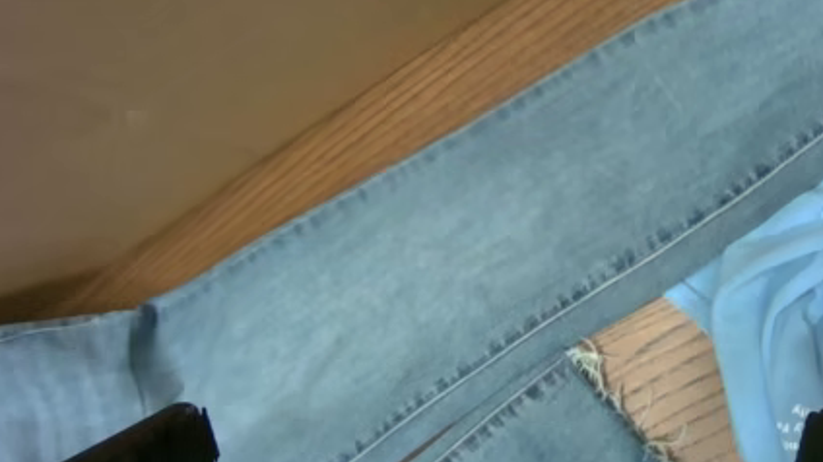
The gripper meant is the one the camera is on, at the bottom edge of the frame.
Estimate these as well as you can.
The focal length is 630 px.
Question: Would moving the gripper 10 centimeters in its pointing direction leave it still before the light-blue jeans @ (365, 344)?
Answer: Yes

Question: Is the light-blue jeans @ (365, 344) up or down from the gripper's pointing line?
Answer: Down

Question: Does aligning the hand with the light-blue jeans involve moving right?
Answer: No

